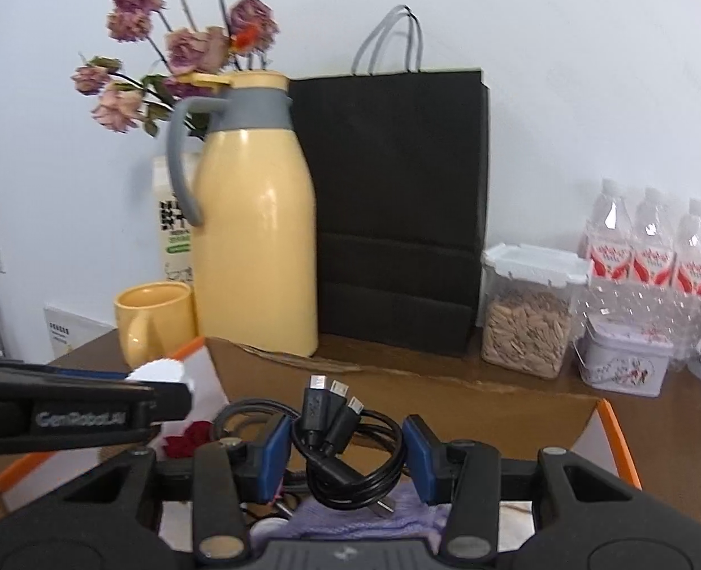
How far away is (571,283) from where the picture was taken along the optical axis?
38.8 centimetres

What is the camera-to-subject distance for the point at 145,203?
78.6 cm

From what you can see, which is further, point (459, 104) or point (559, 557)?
point (459, 104)

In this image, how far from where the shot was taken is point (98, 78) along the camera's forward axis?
0.518 metres

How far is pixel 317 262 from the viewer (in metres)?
0.538

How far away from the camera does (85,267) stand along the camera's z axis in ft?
3.053

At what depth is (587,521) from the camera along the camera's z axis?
54 millimetres

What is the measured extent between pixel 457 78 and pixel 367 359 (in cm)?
33.2

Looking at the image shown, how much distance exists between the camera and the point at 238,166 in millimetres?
387

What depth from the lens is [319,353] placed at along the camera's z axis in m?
0.491

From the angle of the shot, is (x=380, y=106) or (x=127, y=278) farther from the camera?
(x=127, y=278)

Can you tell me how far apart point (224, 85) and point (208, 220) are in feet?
0.468

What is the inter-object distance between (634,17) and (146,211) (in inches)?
36.28

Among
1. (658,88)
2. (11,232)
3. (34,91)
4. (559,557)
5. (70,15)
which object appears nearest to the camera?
(559,557)

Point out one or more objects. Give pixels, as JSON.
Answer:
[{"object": "purple cloth", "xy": [363, 518]}, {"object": "coiled black USB cable", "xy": [340, 453]}]

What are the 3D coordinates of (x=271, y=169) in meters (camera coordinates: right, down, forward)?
(-0.077, -0.114, 0.397)

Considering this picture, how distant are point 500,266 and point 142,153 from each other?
717 mm

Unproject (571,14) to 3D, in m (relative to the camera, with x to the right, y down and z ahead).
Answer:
(0.292, -0.370, 0.419)
